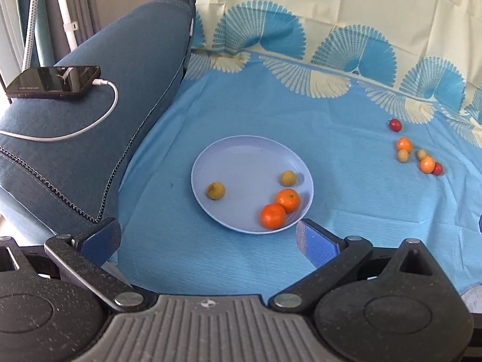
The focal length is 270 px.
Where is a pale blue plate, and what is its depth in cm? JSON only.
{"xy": [249, 164], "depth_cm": 46.2}
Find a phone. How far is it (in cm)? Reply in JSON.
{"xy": [43, 82], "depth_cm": 34.5}
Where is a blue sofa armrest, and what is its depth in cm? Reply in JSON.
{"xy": [51, 188], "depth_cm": 27.2}
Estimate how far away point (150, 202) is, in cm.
41.0
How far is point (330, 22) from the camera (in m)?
0.61
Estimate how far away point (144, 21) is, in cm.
55.6
